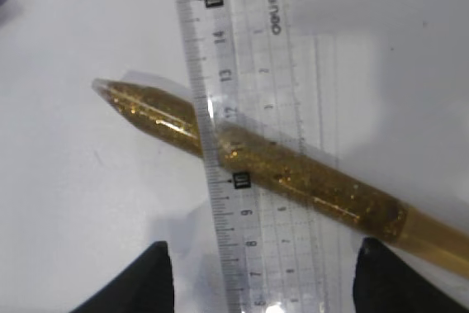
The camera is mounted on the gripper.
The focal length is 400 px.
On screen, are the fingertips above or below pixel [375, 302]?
above
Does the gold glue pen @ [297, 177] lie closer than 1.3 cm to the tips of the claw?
no
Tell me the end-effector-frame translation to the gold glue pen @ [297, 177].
right by 1.1 cm, up by 2.1 cm, forward by 0.6 cm
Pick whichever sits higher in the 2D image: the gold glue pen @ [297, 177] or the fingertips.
the gold glue pen @ [297, 177]
